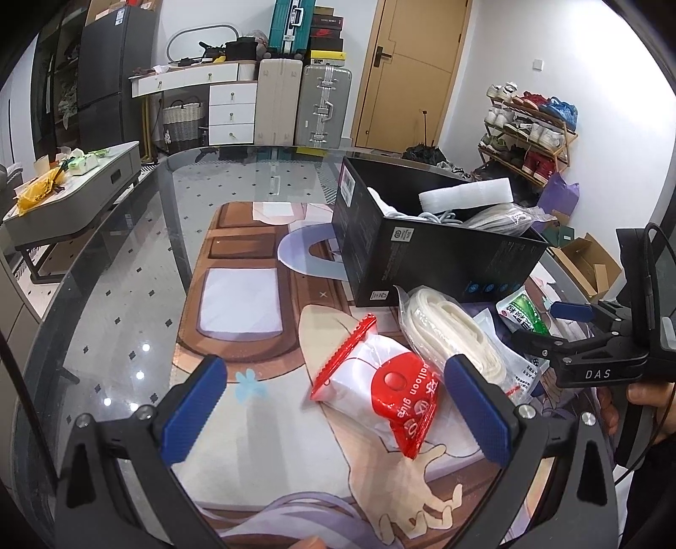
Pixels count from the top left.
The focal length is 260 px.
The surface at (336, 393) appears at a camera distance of 12.2 centimetres.
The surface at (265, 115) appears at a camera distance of 152.5 centimetres.
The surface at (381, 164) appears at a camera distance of 23.1 centimetres.
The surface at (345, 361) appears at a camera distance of 12.9 centimetres.
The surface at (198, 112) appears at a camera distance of 141.5 centimetres.
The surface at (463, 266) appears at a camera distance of 17.7 centimetres.
